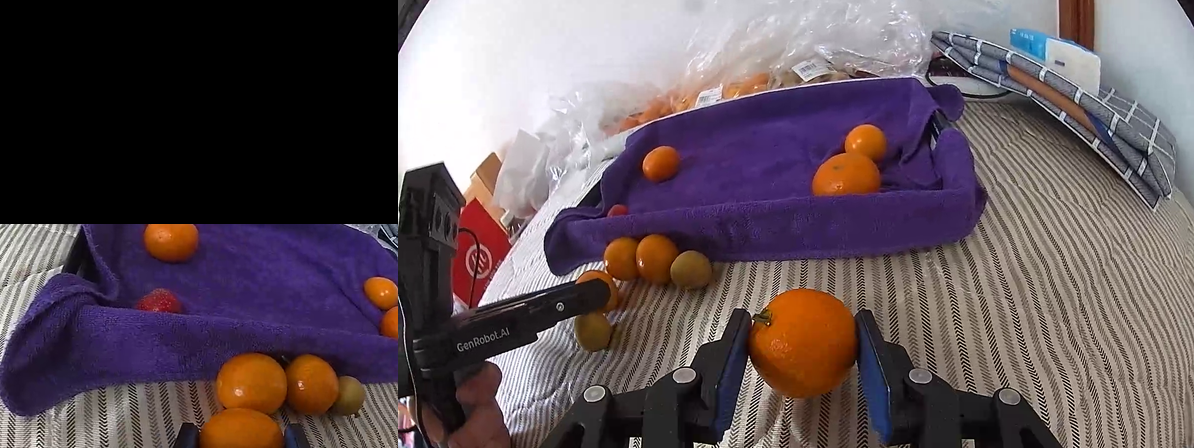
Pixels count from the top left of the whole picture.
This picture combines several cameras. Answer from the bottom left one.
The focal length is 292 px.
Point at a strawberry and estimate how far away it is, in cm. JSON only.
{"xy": [158, 302], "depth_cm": 14.8}
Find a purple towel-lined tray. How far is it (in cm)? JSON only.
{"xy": [246, 332], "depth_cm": 13.9}
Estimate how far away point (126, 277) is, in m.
0.177
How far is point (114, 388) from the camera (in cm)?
13.5
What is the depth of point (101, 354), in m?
0.120
